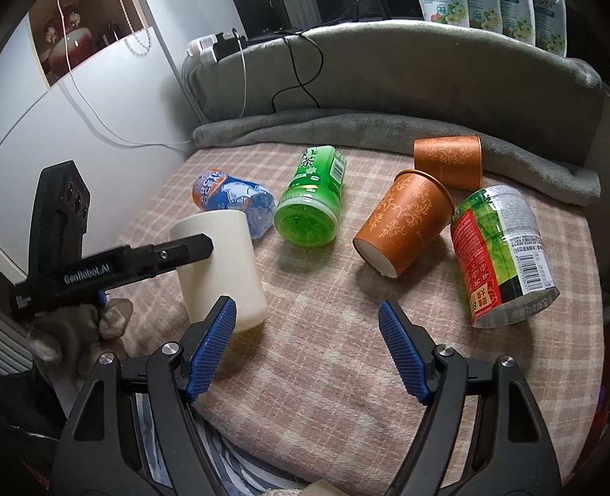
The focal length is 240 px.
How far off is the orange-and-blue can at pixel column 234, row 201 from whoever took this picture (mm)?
Roughly 245 mm.

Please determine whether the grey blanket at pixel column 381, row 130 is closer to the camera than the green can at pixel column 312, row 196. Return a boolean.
false

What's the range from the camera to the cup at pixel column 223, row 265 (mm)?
168 mm.

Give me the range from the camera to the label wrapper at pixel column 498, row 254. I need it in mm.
I'd estimate 122 mm.

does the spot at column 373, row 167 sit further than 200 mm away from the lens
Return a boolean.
true

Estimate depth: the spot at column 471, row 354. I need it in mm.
It's 145 mm away.

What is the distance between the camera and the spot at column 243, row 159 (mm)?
422 mm, roughly.

